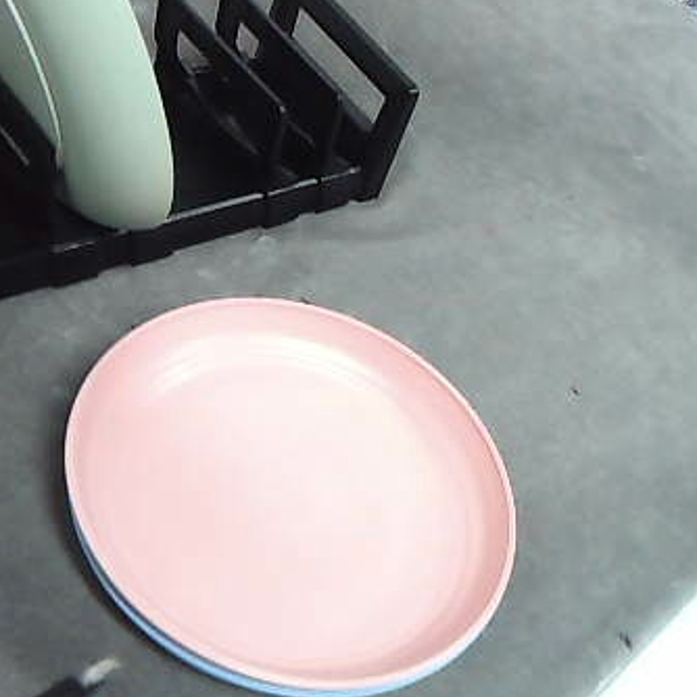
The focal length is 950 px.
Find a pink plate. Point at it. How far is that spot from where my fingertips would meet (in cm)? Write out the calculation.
Where the fingertips would meet: pixel (439, 685), depth ≈ 12.3 cm
Pink plate: pixel (293, 497), depth ≈ 43.9 cm
Ahead = object depth − fingertip depth = 43.9 − 12.3 = 31.6 cm
Right of the fingertips ≈ -6.5 cm
Down from the fingertips ≈ -1.1 cm
Total distance = √(ahead² + right² + down²) = √(31.6² + (-6.5)² + (-1.1)²) = 32.3 cm
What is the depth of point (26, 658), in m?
0.36
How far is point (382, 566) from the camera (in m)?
0.43
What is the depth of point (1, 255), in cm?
44.2
